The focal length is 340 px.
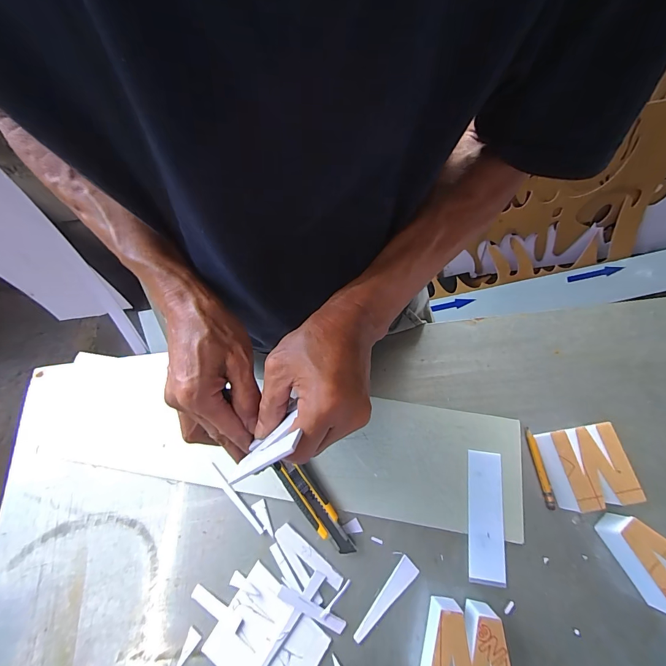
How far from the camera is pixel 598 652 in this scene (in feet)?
1.15

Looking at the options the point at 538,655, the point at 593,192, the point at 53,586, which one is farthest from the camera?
the point at 593,192

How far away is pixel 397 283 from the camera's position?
275 mm

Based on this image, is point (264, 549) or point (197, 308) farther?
point (264, 549)

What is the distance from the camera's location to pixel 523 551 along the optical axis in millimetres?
381

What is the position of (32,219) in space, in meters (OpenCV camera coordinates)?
(-0.862, -0.325, 0.979)

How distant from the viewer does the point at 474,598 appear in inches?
14.43

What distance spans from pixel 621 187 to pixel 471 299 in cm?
58.6

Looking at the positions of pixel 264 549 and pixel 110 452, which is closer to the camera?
pixel 264 549

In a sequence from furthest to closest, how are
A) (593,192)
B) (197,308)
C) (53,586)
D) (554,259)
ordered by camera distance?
(554,259) → (593,192) → (53,586) → (197,308)

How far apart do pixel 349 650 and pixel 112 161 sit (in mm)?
493

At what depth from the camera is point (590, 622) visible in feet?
1.18

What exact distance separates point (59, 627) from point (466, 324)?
0.61 meters

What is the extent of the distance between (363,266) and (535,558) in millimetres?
377

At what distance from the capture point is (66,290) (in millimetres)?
1215

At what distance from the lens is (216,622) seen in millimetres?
370

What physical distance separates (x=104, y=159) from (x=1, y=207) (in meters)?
1.08

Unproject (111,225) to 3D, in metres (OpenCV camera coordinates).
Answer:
(-0.183, -0.089, 0.281)

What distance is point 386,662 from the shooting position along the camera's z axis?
0.36m

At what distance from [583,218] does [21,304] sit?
2.22 m

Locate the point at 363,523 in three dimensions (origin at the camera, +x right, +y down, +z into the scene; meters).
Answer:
(0.035, 0.222, 0.397)

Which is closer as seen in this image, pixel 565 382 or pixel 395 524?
pixel 395 524

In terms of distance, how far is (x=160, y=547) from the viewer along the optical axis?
1.313ft
